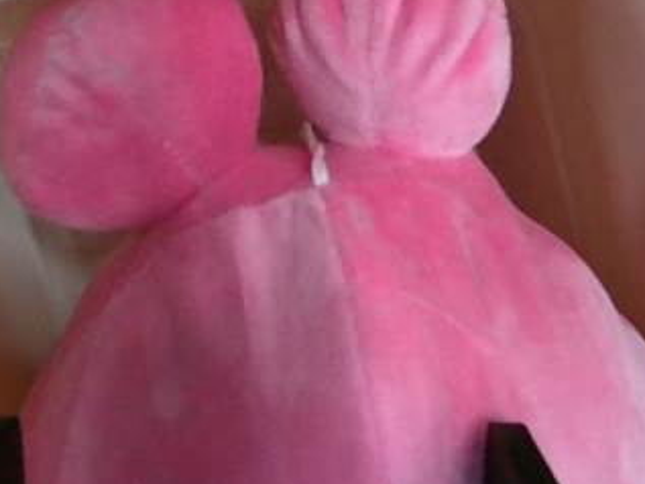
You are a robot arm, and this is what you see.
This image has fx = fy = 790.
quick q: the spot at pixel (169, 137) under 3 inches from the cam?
nope

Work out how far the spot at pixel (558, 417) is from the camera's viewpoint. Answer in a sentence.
In camera coordinates, the spot at pixel (558, 417) has a depth of 6.1 inches.

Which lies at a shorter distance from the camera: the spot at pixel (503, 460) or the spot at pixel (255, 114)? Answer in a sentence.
Comparing the spot at pixel (503, 460) with the spot at pixel (255, 114), the nearer to the camera is the spot at pixel (503, 460).

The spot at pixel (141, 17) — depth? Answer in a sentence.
The distance between the camera and the spot at pixel (141, 17) comes out to 5.9 inches.

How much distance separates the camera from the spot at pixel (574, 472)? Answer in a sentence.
The depth of the spot at pixel (574, 472) is 6.0 inches.

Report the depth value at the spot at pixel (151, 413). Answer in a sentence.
The estimated depth of the spot at pixel (151, 413) from the camera is 6.1 inches.

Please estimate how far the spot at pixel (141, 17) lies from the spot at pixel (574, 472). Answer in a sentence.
The spot at pixel (141, 17) and the spot at pixel (574, 472) are 4.7 inches apart.

